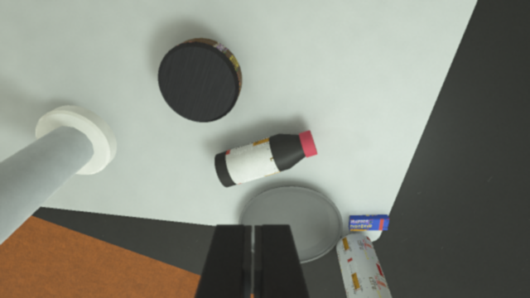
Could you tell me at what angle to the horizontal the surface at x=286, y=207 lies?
0°.
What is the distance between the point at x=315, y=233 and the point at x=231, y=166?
0.182 m.
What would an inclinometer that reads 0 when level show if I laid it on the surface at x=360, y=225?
0°.
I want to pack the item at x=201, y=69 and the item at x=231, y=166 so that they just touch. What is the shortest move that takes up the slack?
0.045 m.
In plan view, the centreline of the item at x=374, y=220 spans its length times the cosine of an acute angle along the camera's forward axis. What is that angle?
81°.
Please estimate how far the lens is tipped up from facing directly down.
29°.
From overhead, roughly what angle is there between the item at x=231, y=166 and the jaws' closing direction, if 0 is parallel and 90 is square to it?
23°.
